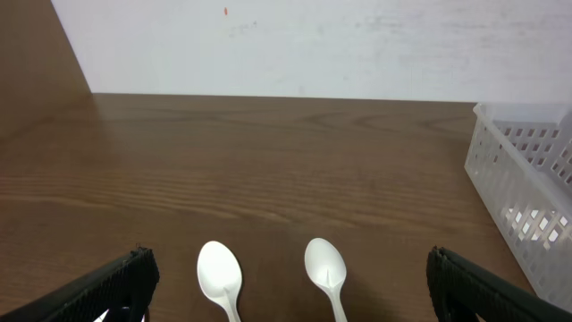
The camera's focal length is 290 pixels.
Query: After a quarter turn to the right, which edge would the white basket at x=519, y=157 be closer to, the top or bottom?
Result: bottom
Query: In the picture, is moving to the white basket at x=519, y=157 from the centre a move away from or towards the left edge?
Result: away from
